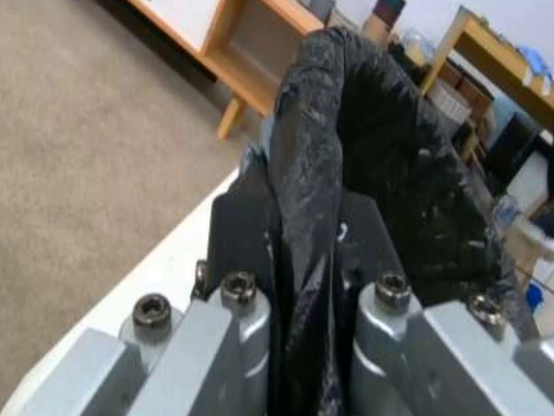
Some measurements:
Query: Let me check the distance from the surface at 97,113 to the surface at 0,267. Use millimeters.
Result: 524 mm.
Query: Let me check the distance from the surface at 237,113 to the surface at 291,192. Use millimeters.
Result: 1544 mm.
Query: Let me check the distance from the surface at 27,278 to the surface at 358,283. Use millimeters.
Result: 773 mm.
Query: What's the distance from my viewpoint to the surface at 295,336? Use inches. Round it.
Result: 4 in.
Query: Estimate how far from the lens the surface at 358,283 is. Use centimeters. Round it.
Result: 9 cm.
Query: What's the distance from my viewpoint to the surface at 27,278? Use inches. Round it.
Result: 28 in.
